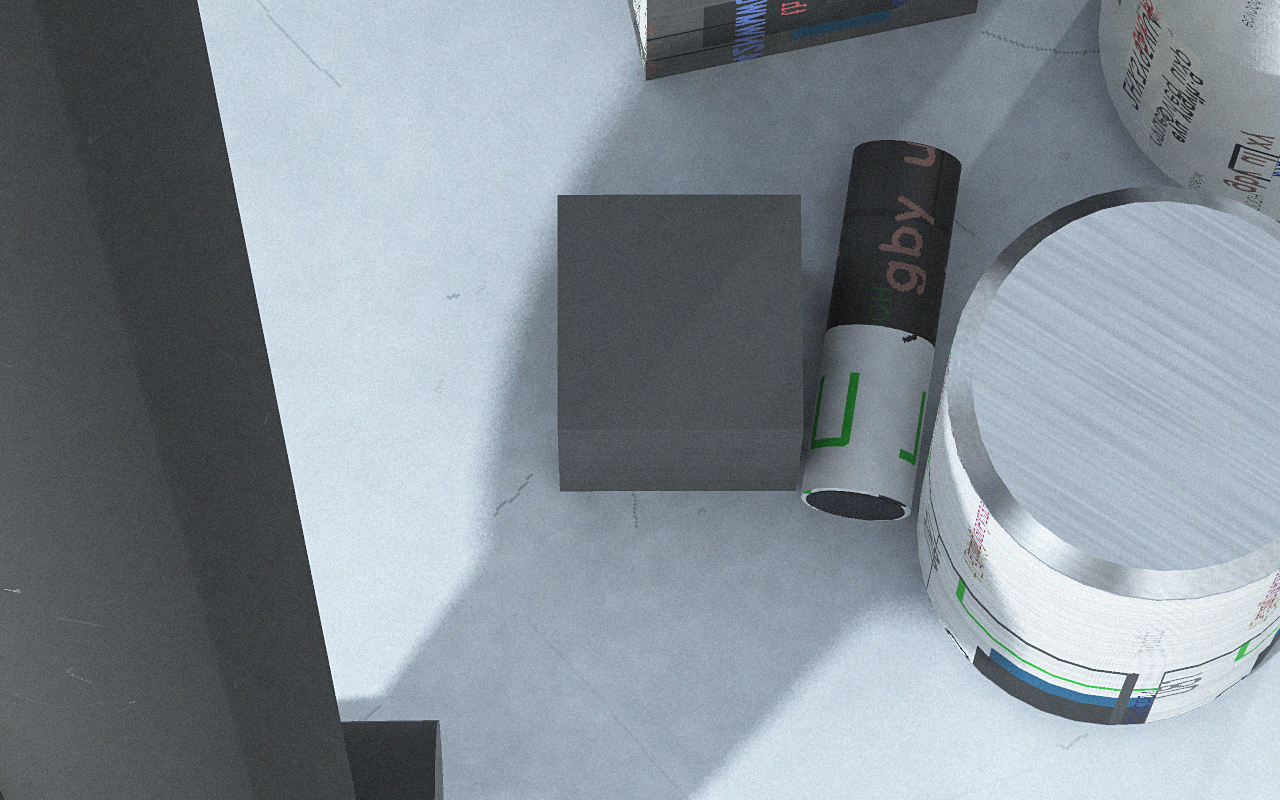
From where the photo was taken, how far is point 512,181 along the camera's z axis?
1093 millimetres

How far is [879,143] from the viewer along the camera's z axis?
1.07 m

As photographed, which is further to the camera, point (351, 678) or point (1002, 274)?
point (351, 678)

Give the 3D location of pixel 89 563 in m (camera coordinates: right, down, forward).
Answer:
(-0.060, 0.018, 0.615)

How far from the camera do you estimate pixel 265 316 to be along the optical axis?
1.09m

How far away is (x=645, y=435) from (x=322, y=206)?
0.09 m

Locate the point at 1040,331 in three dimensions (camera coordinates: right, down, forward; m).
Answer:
(0.069, -0.012, 0.971)

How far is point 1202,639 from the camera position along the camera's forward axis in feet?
3.27

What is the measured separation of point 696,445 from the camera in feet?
3.43

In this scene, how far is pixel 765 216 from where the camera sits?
104.4 centimetres

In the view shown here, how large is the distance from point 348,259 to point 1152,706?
0.18m

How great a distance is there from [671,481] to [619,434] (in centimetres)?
3.6

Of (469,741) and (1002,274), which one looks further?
(469,741)

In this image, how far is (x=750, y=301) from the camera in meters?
1.04

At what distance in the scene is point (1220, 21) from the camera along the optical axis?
3.278 feet

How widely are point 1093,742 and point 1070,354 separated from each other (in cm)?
11.9

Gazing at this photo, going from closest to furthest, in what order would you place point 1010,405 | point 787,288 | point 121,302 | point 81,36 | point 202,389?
1. point 81,36
2. point 121,302
3. point 202,389
4. point 1010,405
5. point 787,288
